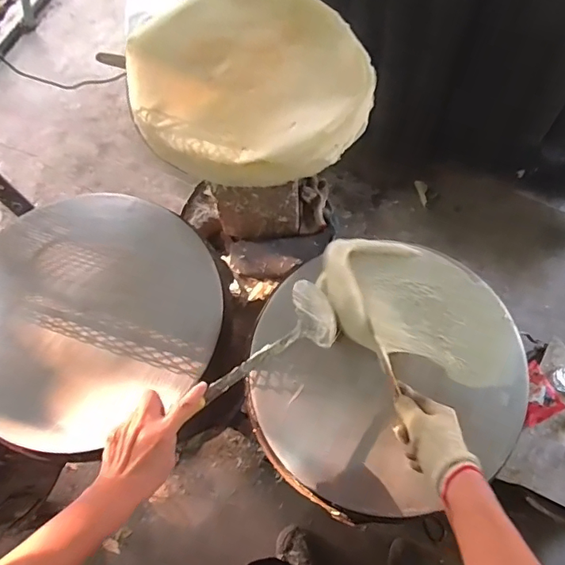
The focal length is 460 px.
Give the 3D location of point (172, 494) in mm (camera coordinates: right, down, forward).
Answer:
(-334, 652, 1390)

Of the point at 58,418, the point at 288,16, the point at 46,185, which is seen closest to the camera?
the point at 58,418

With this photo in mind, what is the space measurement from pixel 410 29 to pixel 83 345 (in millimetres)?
1118

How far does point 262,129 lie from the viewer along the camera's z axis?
76.4 cm

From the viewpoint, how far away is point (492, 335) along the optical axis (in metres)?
0.640

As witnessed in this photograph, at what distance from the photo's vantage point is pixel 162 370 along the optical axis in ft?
2.221

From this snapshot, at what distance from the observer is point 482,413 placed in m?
0.616

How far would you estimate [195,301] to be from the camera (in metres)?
0.717

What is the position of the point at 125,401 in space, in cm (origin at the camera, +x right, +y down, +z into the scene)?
(-22.4, 17.3, 67.2)

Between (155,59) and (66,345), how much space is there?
480mm

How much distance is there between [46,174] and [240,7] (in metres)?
1.169

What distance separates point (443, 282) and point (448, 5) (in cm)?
85.3

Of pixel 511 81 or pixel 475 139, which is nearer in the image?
pixel 511 81

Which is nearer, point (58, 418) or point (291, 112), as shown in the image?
point (58, 418)

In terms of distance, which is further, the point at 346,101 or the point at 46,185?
the point at 46,185

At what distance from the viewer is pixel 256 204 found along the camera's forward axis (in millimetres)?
1049

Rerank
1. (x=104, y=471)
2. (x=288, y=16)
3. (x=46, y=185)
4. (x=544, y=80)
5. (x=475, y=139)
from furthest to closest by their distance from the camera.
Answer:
1. (x=46, y=185)
2. (x=475, y=139)
3. (x=544, y=80)
4. (x=288, y=16)
5. (x=104, y=471)

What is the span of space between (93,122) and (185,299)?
1449 mm

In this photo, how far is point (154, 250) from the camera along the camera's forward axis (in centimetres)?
75.6

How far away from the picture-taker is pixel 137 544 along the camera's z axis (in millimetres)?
1346

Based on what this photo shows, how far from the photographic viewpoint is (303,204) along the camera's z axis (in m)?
1.132

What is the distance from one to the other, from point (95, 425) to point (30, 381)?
0.376 ft

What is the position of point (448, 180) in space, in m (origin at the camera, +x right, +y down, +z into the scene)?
(0.572, -0.344, 1.576)
